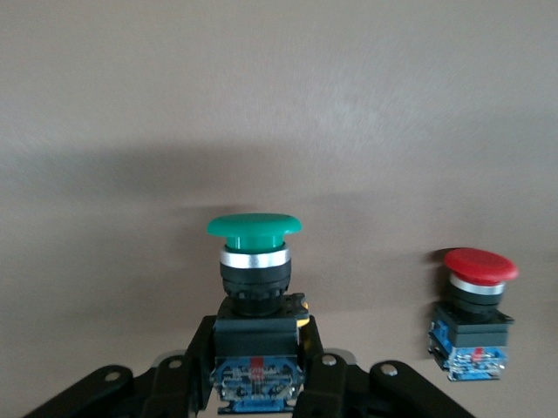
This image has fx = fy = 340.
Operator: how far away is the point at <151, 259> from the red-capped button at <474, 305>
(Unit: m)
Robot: Roughly 0.195 m in a straight line.
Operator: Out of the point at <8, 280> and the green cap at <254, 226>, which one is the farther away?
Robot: Looks like the point at <8, 280>.
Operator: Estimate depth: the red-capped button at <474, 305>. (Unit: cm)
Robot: 19.7 cm, roughly.
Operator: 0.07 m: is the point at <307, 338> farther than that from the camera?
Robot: Yep
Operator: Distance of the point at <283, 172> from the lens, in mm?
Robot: It's roughly 200 mm from the lens.
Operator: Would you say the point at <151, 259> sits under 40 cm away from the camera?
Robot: Yep
